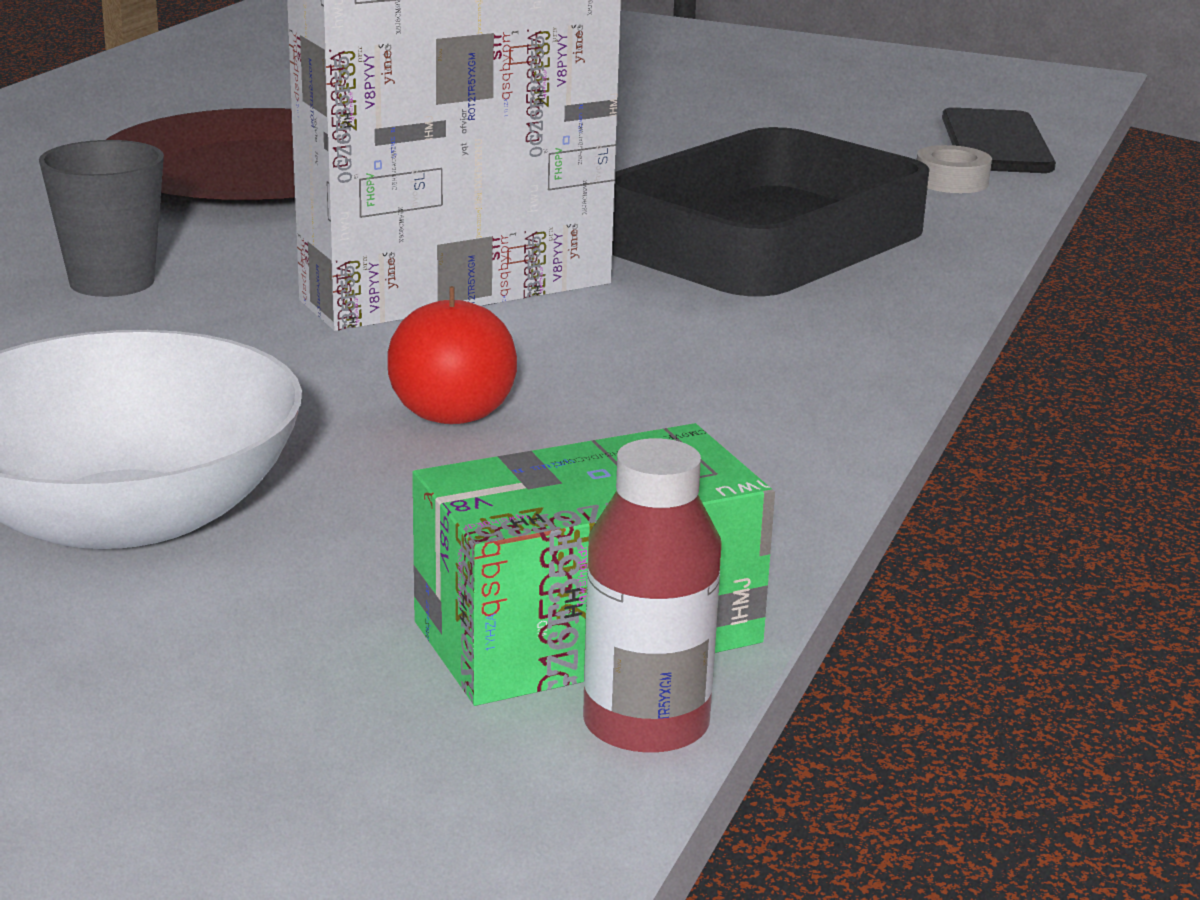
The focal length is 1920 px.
1. Quick one: depth of the tray at x=766, y=195?
~51.7 inches
2. Does the camera see the bowl at x=136, y=431 from a shorter distance than the cup at x=105, y=213?
yes
3. What's the distance to the phone at x=1000, y=138 from the camera position?
~56.6 inches
4. For this image, is the camera closer to the spot at pixel x=140, y=247 or not, when compared with the spot at pixel x=306, y=764?
no
5. how far apart the tray at x=766, y=195 and the phone at x=1000, y=138
~9.1 inches
6. What's the distance to the spot at pixel x=705, y=171 from the camera position?
~50.4 inches
7. Estimate how far from the lens the spot at pixel x=753, y=505 is.
~29.7 inches
8. Tell me the distance between the cup at x=105, y=213 and the bowl at x=136, y=431.
~8.5 inches
